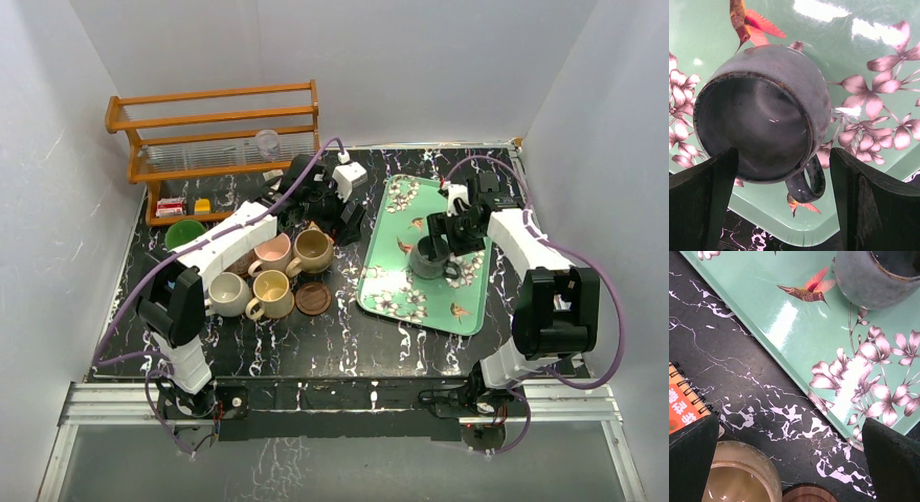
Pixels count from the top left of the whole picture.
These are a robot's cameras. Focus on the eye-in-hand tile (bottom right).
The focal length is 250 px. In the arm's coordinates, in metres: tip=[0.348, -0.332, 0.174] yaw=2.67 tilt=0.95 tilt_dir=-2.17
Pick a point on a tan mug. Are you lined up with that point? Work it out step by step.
Tan mug: at (735, 495)
Going straight down, the gripper lands at: (768, 414)
Gap right in the image ~ -0.037 m
Gap up in the image ~ -0.091 m
Image right, in the arm's axes = (cos(yaw), sin(yaw)) = (cos(2.67), sin(2.67)) = (-0.891, 0.454)
Image up, in the arm's axes = (-sin(yaw), cos(yaw)) = (-0.454, -0.891)
Move = gap right * image right + gap up * image up = -0.037 * (-0.891, 0.454) + (-0.091) * (-0.454, -0.891) = (0.074, 0.064) m
New position = tip + move = (0.348, -0.332) + (0.074, 0.064) = (0.422, -0.268) m
Distance to move = sqrt(0.074**2 + 0.064**2) = 0.098 m
Lined up (within 0.02 m)? 0.098 >= 0.02, so no
